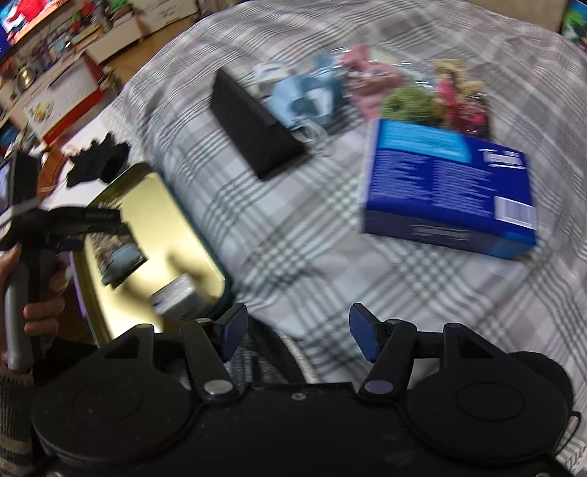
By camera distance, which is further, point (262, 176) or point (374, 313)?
point (262, 176)

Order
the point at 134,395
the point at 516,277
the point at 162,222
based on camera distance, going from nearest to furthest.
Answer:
the point at 134,395 < the point at 516,277 < the point at 162,222

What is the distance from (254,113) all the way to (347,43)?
11.43 inches

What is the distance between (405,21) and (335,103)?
1.179ft

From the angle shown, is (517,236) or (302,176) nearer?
(517,236)

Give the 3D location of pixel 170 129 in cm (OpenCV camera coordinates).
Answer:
(-19.7, -17.2, 35.6)

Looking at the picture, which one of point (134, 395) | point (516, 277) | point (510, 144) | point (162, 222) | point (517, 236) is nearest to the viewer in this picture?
point (134, 395)

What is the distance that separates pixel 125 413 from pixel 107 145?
616 mm

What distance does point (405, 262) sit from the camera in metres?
0.222

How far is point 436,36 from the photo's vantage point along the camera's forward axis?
397 mm

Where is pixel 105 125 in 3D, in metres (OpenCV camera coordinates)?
(-0.512, -0.307, 0.536)

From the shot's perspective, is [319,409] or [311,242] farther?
[311,242]

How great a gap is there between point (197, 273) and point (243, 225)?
0.104m

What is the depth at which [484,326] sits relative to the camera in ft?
0.620

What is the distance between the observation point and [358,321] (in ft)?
0.371

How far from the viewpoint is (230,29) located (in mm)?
449

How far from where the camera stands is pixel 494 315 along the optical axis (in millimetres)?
189

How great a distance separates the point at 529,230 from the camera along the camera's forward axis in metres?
0.155

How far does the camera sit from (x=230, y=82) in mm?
273

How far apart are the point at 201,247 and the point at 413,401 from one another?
0.327 metres

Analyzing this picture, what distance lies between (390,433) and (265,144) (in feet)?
0.815

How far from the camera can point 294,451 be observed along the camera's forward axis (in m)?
0.038

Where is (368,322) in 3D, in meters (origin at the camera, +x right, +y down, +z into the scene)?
(0.027, 0.032, 0.103)
